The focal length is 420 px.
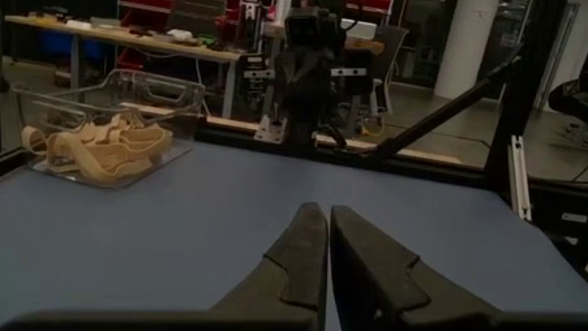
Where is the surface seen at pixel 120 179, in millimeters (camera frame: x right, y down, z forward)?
(-228, 18, 552)

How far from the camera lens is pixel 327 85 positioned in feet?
1.84

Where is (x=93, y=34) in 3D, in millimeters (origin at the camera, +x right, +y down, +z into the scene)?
(-1302, -849, 2694)

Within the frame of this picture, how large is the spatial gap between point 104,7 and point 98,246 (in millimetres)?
3878

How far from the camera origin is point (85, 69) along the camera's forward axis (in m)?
3.23

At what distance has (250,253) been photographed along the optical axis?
451 mm

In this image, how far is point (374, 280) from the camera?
0.224ft

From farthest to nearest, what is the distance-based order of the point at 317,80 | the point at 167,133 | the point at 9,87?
the point at 9,87
the point at 167,133
the point at 317,80

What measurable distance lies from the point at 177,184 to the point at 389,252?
53.3cm

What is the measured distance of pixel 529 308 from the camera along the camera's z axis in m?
0.44

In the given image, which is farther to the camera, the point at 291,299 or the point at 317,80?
the point at 317,80

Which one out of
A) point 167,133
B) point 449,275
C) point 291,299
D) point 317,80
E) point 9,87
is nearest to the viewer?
point 291,299

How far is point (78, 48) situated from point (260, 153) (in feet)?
9.22

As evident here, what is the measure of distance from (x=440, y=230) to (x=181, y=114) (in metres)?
0.44

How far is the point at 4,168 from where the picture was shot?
0.53m

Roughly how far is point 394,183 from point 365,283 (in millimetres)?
670

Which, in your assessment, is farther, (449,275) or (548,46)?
(548,46)

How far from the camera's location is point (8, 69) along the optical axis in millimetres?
3711

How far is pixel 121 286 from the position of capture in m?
0.37

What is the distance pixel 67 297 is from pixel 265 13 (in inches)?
97.95

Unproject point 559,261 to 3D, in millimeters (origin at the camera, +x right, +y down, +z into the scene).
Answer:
(344, 124, 546)

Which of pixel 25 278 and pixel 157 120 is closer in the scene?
pixel 25 278

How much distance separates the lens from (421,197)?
2.243 feet
